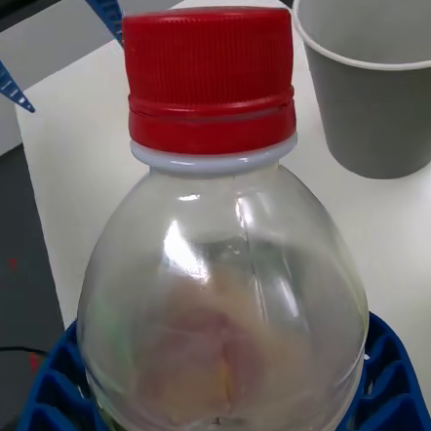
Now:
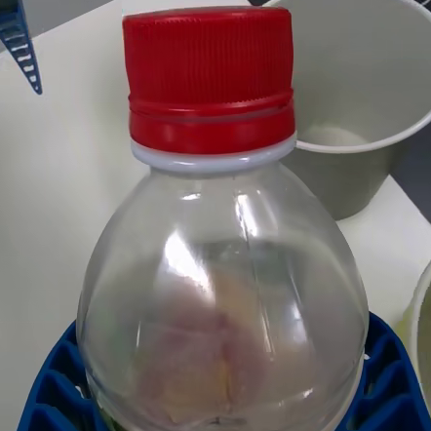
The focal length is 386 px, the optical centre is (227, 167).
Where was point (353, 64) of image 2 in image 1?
[403, 22]
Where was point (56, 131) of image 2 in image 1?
[113, 130]
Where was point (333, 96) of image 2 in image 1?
[384, 59]
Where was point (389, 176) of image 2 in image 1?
out of view
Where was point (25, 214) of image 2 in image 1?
[92, 205]
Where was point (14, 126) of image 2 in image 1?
[72, 130]
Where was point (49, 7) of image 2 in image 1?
[79, 46]
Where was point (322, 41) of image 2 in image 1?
[372, 1]
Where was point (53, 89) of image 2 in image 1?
[105, 95]
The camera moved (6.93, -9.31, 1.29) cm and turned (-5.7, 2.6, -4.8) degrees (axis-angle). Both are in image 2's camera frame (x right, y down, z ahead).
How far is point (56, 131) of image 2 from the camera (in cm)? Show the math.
In image 1: (113, 130)
Lens distortion: small
Without the rotation = (113, 130) rotated by (5.7, -2.6, 4.8) degrees = (97, 79)
Parallax in y = 79 - 131 = -52 px
Pixels from centre = 79 - 167 = -88 px
Depth = (focal length × move down - pixels from centre × move ahead) / parallax = (386 × (-9.31) - (-88) × 1.29) / (-52) = (-3593.66 - (-113.52)) / (-52) = -3480.14 / (-52) = 66.9 cm
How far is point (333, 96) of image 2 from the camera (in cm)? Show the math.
In image 1: (384, 59)
Lens distortion: small
Without the rotation = (384, 59) rotated by (5.7, -2.6, 4.8) degrees = (379, 32)
Parallax in y = 32 - 96 = -64 px
Pixels from centre = 32 - 167 = -135 px
Depth = (focal length × move down - pixels from centre × move ahead) / parallax = (386 × (-9.31) - (-135) × 1.29) / (-64) = (-3593.66 - (-174.15)) / (-64) = -3419.51 / (-64) = 53.4 cm
